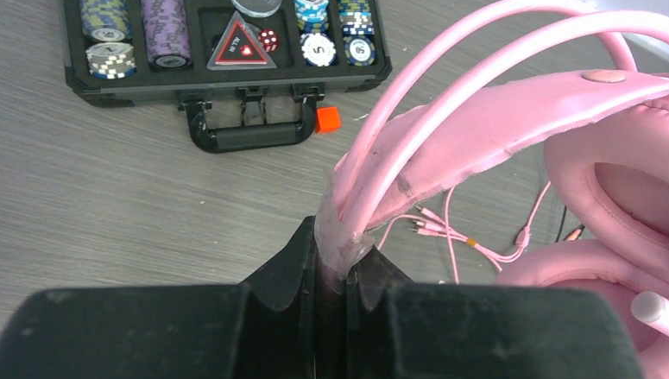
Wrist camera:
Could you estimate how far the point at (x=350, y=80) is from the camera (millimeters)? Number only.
424
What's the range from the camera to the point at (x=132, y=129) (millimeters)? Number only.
391
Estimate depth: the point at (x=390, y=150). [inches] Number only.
3.9
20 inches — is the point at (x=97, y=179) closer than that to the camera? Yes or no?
Yes
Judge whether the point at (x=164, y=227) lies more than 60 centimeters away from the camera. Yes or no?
No
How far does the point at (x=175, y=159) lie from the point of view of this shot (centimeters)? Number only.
40.1
